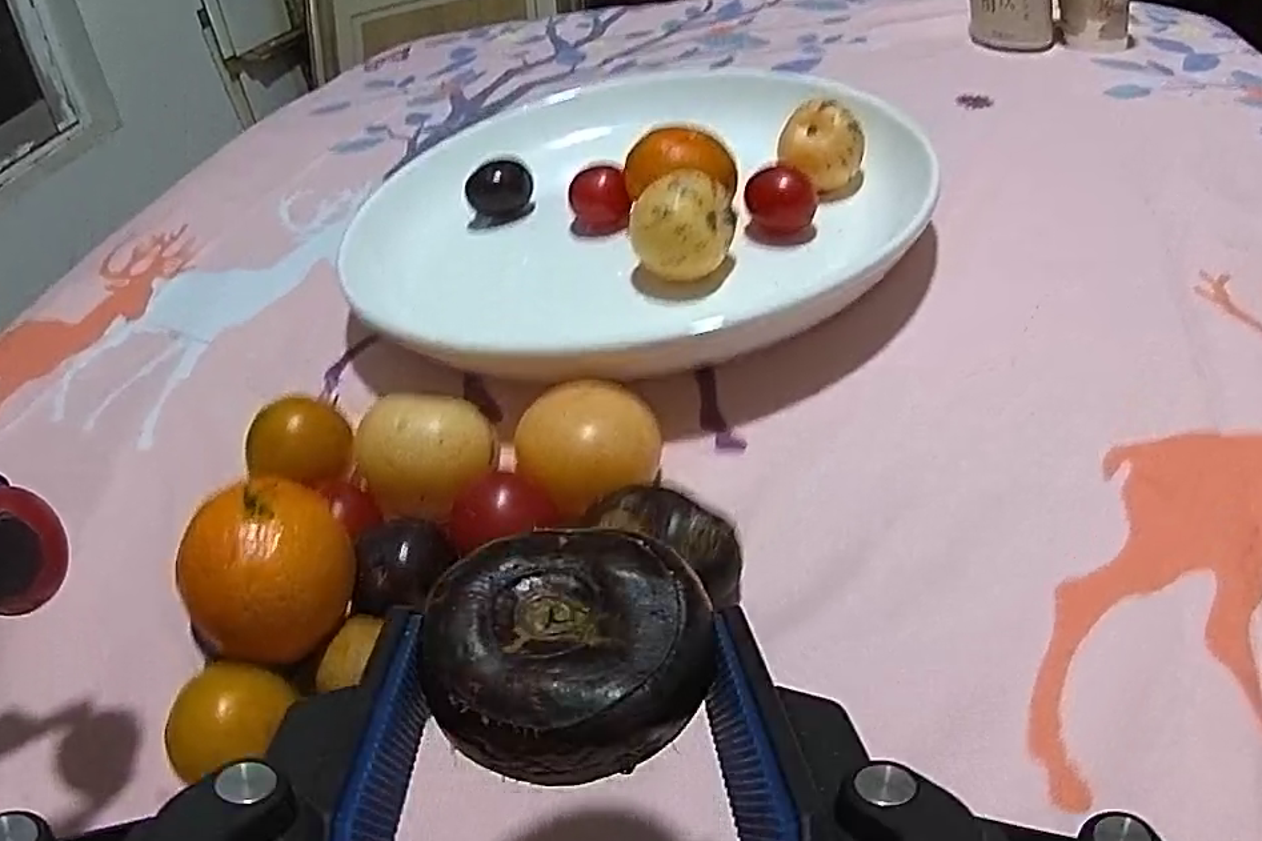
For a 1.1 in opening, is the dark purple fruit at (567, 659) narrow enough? no
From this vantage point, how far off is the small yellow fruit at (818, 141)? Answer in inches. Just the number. 12.9
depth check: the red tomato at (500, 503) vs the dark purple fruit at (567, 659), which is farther red tomato
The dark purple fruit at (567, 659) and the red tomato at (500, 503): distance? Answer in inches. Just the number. 4.3
